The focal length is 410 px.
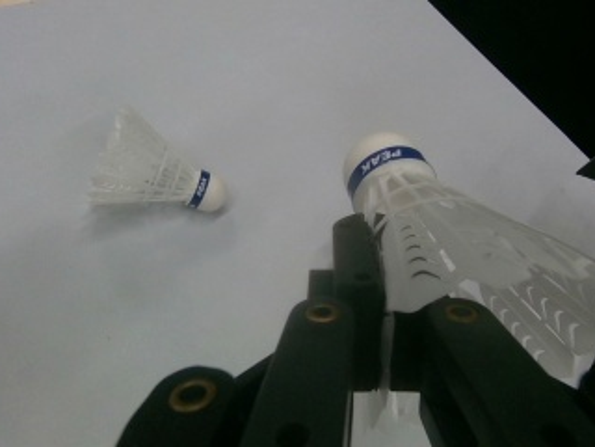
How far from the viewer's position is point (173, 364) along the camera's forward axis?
0.236 metres

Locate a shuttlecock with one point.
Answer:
[454,231]

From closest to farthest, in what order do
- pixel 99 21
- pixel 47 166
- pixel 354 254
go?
1. pixel 354 254
2. pixel 47 166
3. pixel 99 21

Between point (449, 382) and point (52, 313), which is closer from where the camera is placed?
point (449, 382)

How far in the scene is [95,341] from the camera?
0.756 feet

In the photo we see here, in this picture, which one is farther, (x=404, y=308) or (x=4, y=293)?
(x=4, y=293)

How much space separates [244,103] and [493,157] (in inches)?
10.00

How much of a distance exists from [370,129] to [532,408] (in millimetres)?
335

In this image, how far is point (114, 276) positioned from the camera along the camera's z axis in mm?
248

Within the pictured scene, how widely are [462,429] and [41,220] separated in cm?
26.1

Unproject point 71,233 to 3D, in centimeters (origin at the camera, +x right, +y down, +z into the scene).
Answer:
(-13.4, 0.6, 25.2)

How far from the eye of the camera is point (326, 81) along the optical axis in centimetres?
37.3

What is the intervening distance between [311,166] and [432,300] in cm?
25.6

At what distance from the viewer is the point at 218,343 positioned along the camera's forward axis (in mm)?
248

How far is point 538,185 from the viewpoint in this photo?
399 mm

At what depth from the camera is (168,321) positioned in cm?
24.5

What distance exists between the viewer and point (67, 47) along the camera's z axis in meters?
0.307

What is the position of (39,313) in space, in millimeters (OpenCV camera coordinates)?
(-139, 49, 229)
